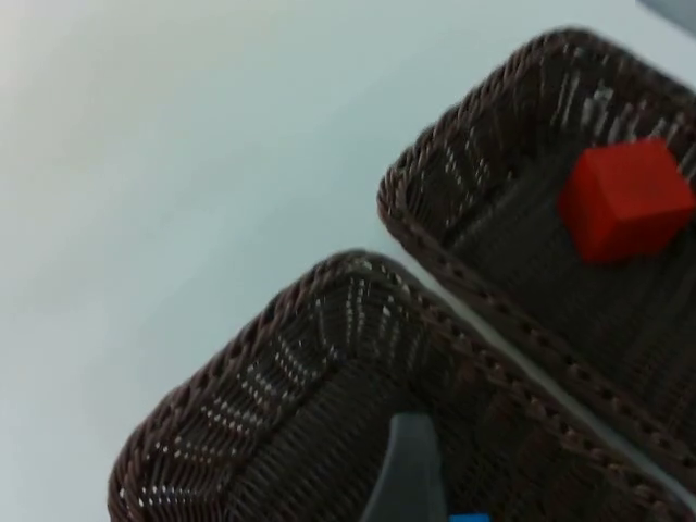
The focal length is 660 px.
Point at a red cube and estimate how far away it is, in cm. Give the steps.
Location: (626, 200)
Opposite edges: (616, 145), (636, 255)
Span in pixels = sqrt((636 - 616)**2 + (255 - 145)**2) = 112 px
Real span ~ 6.7 cm
Depth = focal length * real span / span in pixels = 660 * 6.7 / 112 = 39.5 cm
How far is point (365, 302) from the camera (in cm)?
37.1
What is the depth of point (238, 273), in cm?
43.2
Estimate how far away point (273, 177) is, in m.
0.462
